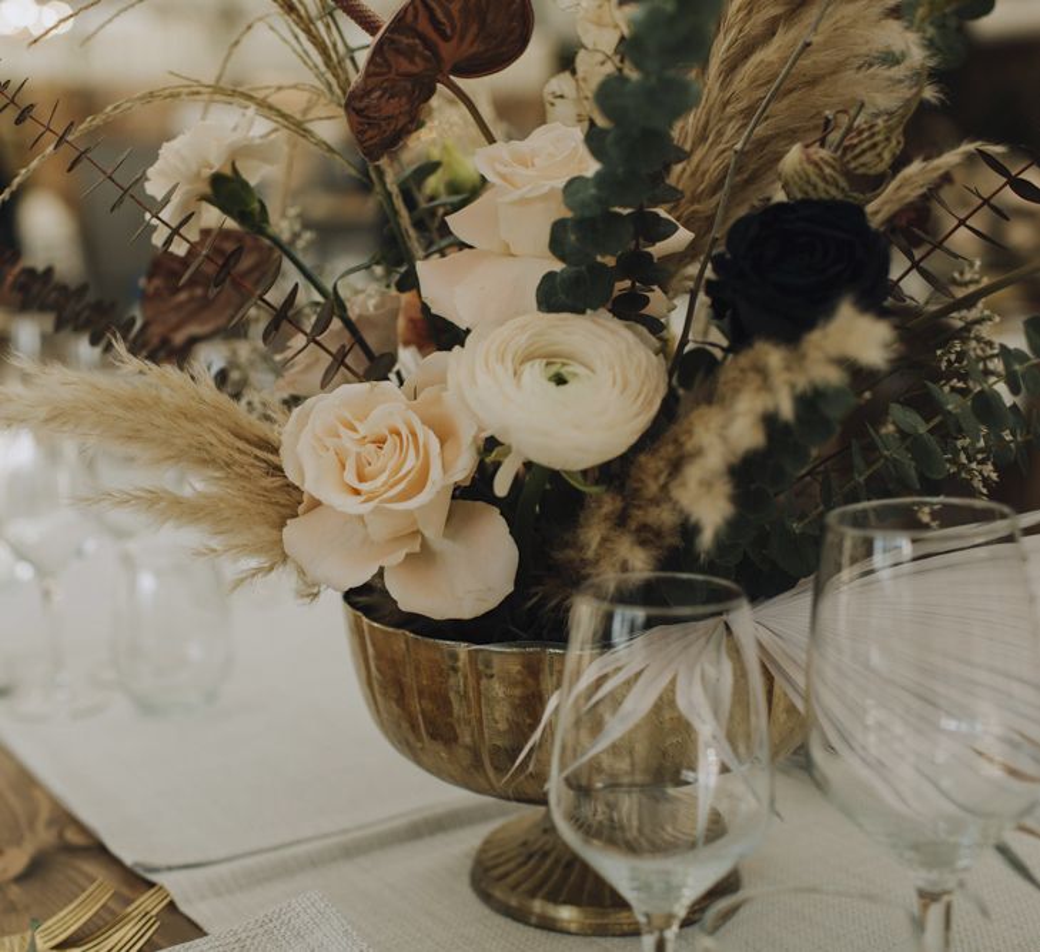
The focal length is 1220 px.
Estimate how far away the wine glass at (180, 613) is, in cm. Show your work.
Edges: (172, 536), (172, 713)
Actual size ≈ 15.1 cm
Size in pixels = 713 - 536 = 177 px
Distance = focal length × actual size / size in pixels = 1220 × 15.1 / 177 = 104.1 cm
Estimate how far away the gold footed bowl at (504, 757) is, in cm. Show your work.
Edges: (354, 671), (798, 743)
Actual size ≈ 25.1 cm
Size in pixels = √((798 - 354)² + (743 - 671)²) = 450 px
Distance = focal length × actual size / size in pixels = 1220 × 25.1 / 450 = 68.0 cm
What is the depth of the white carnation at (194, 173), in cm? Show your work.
Edges: (250, 115), (160, 248)
Actual size ≈ 9.7 cm
Size in pixels = √((250 - 160)² + (248 - 115)²) = 161 px
Distance = focal length × actual size / size in pixels = 1220 × 9.7 / 161 = 73.5 cm
